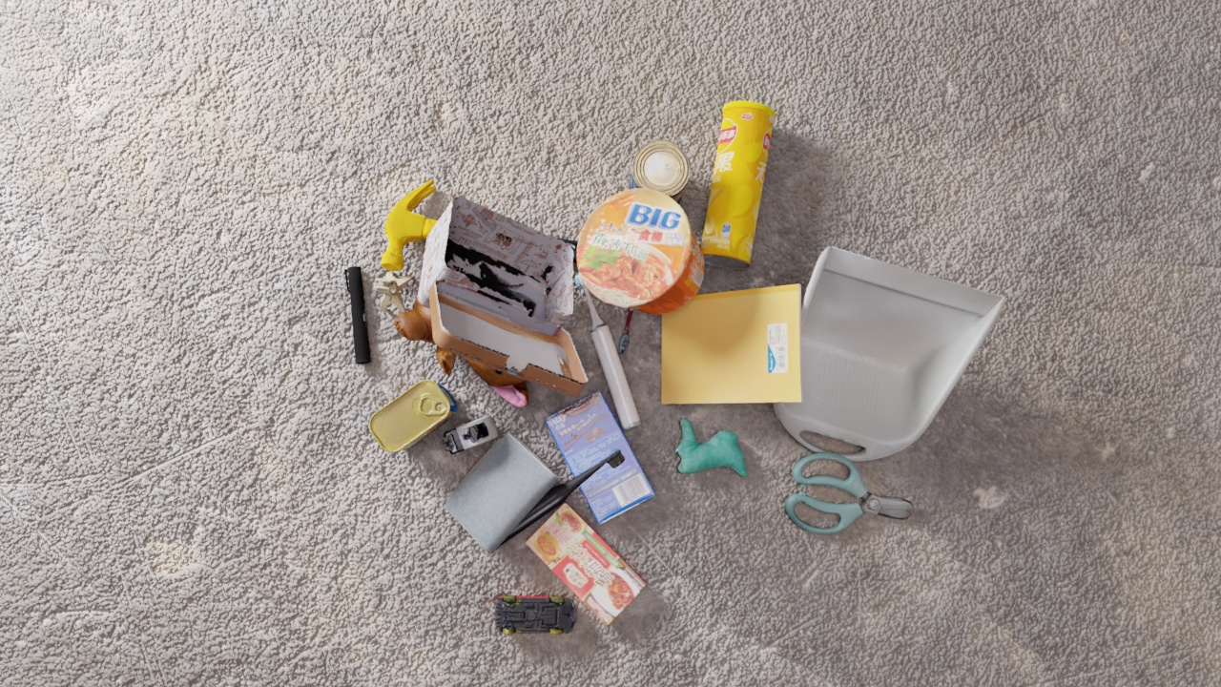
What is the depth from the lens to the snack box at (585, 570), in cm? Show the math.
Opposite edges: (544, 521), (627, 606)
Physical span across the line of sight ≈ 15.5 cm
Span in pixels = √((627 - 544)² + (606 - 521)²) = 119 px
Focal length ≈ 880 px
Distance = focal length · physical span / span in pixels = 880 · 15.5 / 119 = 114.6 cm
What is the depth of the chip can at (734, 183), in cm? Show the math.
Opposite edges: (750, 101), (723, 266)
Physical span across the line of sight ≈ 22.4 cm
Span in pixels = √((750 - 723)² + (266 - 101)²) = 167 px
Distance = focal length · physical span / span in pixels = 880 · 22.4 / 167 = 118.0 cm
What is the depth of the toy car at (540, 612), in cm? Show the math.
Opposite edges: (495, 614), (577, 614)
Physical span across the line of sight ≈ 10.6 cm
Span in pixels = 577 - 495 = 82 px
Distance = focal length · physical span / span in pixels = 880 · 10.6 / 82 = 113.8 cm
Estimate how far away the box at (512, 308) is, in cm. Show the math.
Opposite edges: (416, 300), (585, 371)
Physical span across the line of sight ≈ 21.3 cm
Span in pixels = √((585 - 416)² + (371 - 300)²) = 183 px
Distance = focal length · physical span / span in pixels = 880 · 21.3 / 183 = 102.4 cm
